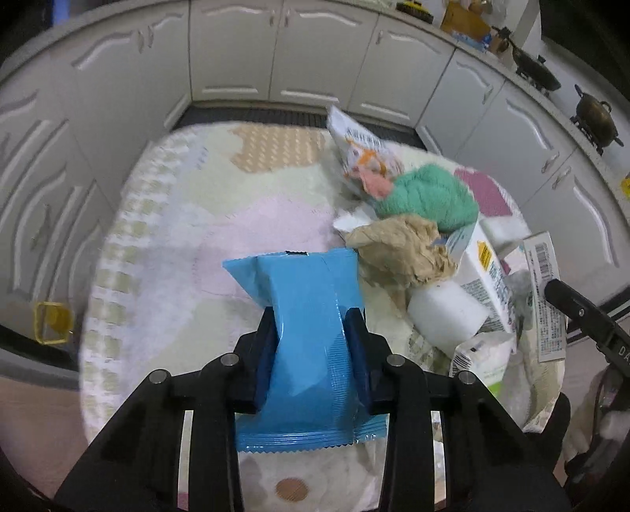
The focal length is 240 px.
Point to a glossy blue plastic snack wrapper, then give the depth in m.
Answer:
[303,315], 0.102 m

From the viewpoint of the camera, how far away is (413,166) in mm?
286

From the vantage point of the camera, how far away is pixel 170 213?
191 mm

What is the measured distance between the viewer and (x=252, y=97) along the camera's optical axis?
1.10 meters

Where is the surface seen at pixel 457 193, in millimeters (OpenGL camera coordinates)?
(131, 59, -185)

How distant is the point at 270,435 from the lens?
7.3 cm

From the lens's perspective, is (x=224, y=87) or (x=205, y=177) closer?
(x=205, y=177)

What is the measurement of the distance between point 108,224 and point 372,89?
137.8cm

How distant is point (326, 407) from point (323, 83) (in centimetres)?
138.8

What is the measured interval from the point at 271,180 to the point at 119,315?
0.18 m

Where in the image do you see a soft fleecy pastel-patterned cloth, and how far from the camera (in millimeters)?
[165,244], 176 millimeters

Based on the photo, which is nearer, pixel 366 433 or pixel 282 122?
pixel 366 433

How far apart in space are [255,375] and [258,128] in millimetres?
285

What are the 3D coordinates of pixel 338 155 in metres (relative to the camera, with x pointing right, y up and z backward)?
(0.031, 0.120, -0.264)

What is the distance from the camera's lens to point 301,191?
0.745ft

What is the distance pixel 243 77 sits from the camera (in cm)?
97.7

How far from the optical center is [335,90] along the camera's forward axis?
1.09m

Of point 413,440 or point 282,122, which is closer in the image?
point 413,440

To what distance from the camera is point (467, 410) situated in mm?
48
